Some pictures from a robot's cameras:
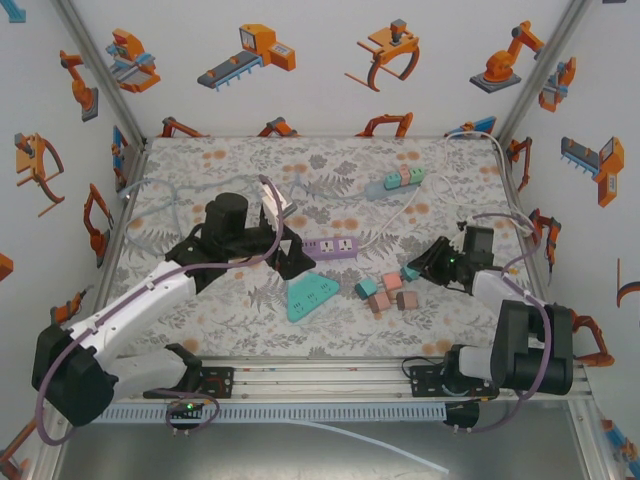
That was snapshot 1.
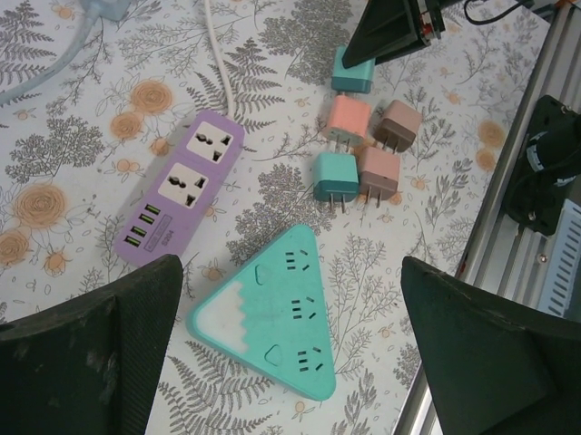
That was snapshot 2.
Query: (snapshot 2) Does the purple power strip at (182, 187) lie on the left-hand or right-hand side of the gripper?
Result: Left
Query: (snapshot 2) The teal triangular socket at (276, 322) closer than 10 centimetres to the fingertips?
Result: No
